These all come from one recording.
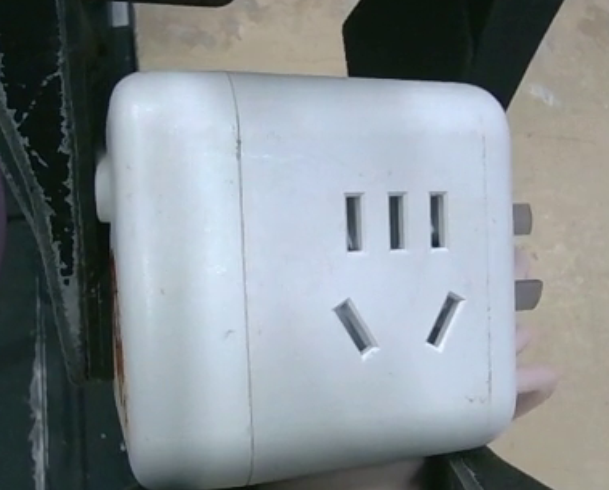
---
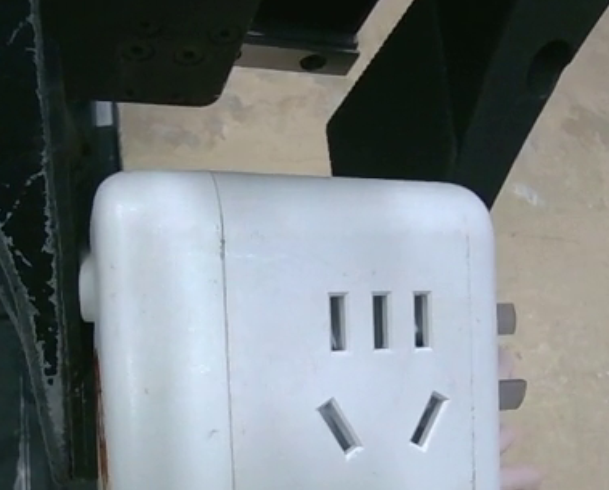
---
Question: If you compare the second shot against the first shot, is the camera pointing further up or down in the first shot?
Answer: Down

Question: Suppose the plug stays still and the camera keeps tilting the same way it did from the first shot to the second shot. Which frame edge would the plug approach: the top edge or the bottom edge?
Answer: The bottom edge

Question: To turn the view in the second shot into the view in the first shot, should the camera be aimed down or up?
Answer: Down

